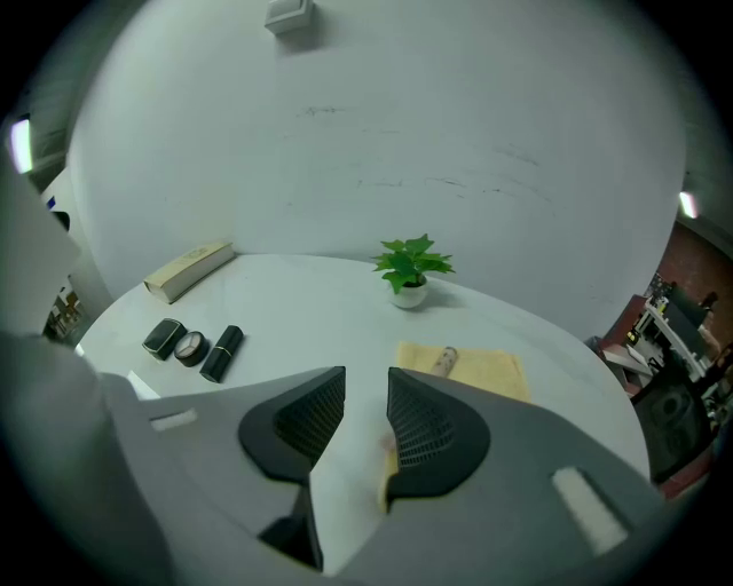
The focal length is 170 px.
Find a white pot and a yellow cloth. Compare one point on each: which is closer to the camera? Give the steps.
White pot: at (408, 298), depth ~ 23.5 cm
Yellow cloth: at (495, 371), depth ~ 16.3 cm
Depths: 16.3 < 23.5
Answer: yellow cloth
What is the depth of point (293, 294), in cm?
28.7
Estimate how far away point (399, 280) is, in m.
0.208
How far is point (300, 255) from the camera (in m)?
0.418
